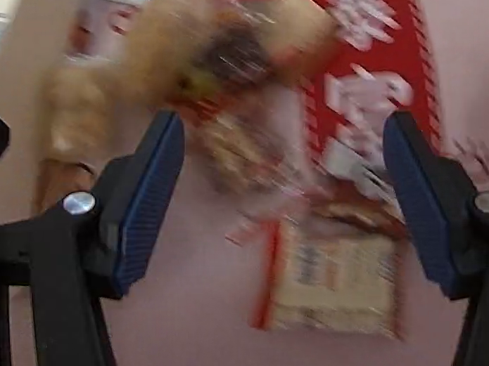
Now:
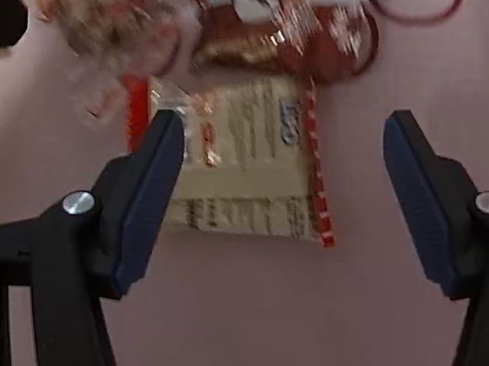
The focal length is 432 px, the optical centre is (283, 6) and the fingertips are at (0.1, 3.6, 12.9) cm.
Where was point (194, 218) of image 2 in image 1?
[311, 321]
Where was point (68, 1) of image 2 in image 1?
[219, 151]
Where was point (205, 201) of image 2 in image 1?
[320, 310]
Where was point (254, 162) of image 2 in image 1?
[359, 288]
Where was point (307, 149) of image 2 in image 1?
[394, 283]
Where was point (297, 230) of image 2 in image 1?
[378, 329]
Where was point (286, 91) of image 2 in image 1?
[386, 245]
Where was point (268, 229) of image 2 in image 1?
[359, 330]
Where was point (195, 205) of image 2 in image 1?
[313, 312]
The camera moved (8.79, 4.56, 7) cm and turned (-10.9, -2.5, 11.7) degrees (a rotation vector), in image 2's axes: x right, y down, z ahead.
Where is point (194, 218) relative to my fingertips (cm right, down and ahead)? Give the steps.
Same point in image 1: (311, 321)
Lens distortion: too large to triangulate
Estimated depth ~ 15.0 cm
Right of the camera ~ -3.4 cm
Down from the camera ~ 8.2 cm
Offset = (right, down, depth) - fingertips = (-3.4, 8.2, 15.0) - (0.1, 3.6, 12.9) = (-3.5, 4.6, 2.1) cm
Between the fingers? no
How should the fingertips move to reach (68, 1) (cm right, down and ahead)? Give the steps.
Same point in image 1: (219, 151)
Lens distortion: too large to triangulate
Estimated depth ~ 19.1 cm
Right of the camera ~ -10.4 cm
Down from the camera ~ -0.3 cm
Offset = (right, down, depth) - fingertips = (-10.4, -0.3, 19.1) - (0.1, 3.6, 12.9) = (-10.5, -3.9, 6.2) cm
Between the fingers? no
